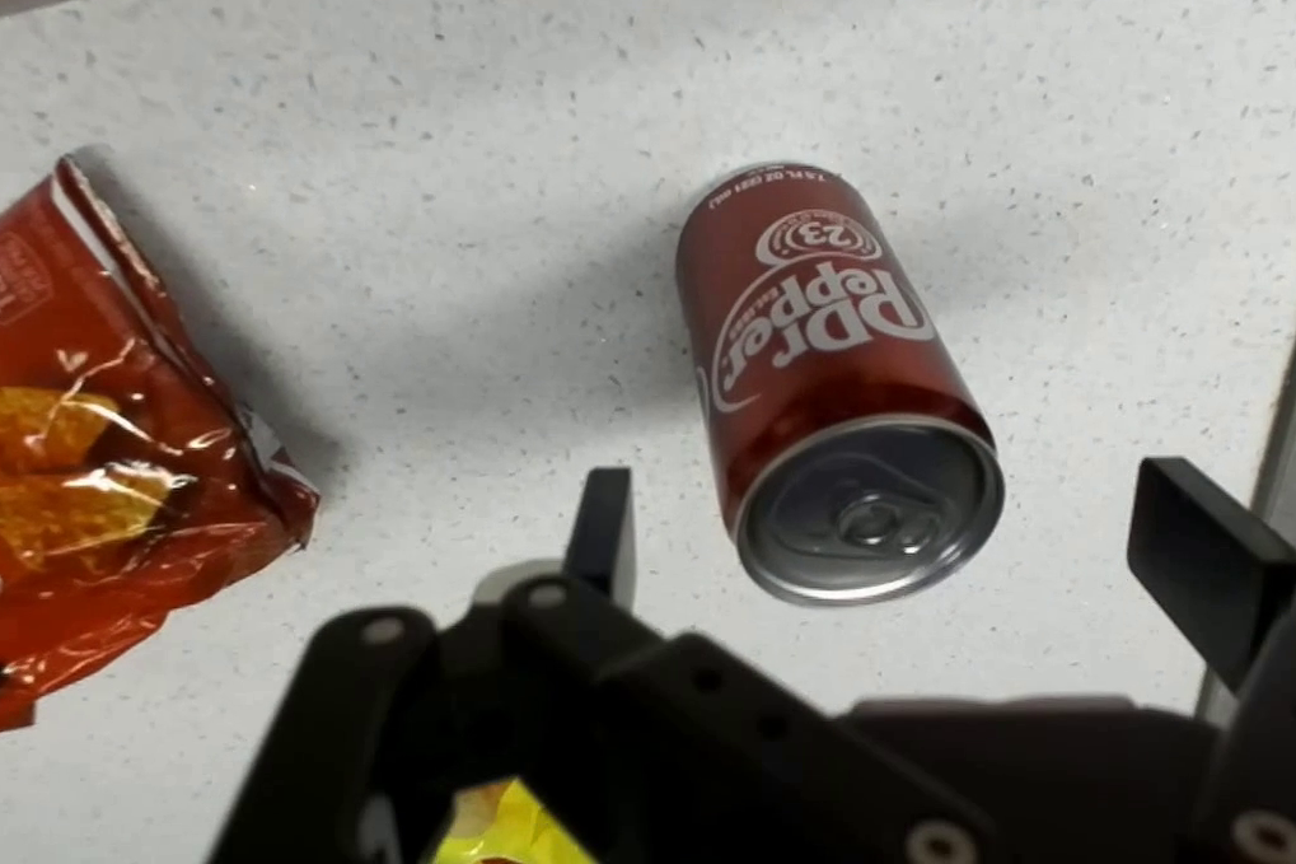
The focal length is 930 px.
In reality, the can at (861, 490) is 0.051 meters wide.
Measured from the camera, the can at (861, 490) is 0.179 meters away.
